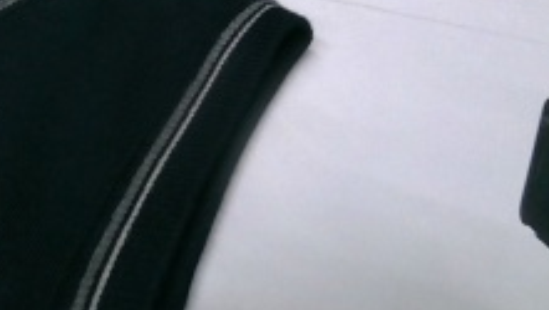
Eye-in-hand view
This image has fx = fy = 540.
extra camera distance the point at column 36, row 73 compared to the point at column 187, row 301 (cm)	4.4
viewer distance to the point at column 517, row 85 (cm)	20.8
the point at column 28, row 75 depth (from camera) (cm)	19.6
